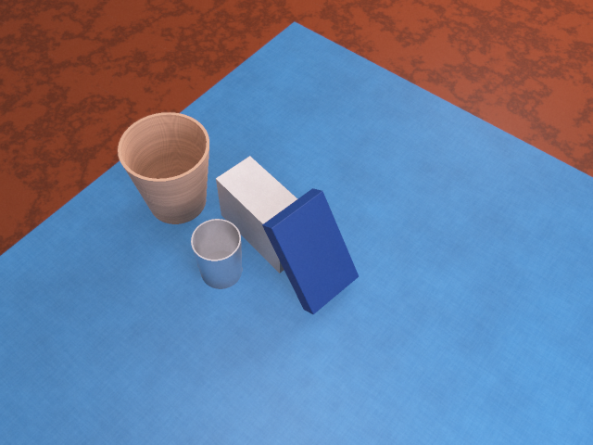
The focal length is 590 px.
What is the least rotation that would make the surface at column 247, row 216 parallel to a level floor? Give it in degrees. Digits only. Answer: 89
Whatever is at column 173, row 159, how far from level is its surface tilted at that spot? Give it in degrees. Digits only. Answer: 81
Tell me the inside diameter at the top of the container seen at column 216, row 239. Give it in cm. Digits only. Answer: 4.3
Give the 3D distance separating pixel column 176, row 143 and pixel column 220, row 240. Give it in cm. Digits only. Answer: 11.5
